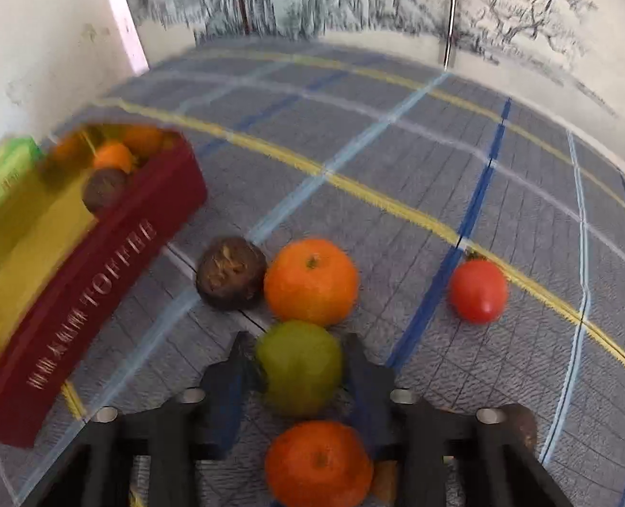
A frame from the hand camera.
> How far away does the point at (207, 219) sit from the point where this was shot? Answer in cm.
About 18cm.
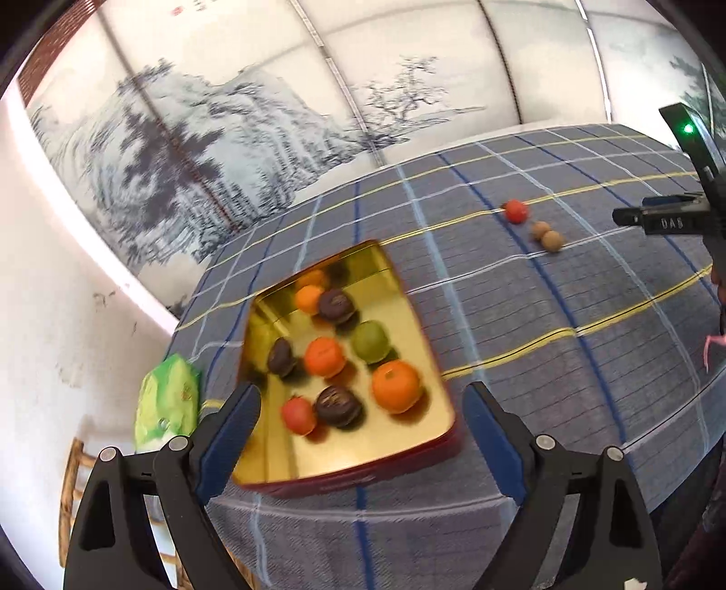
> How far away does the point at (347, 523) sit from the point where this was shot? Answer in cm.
About 16cm.
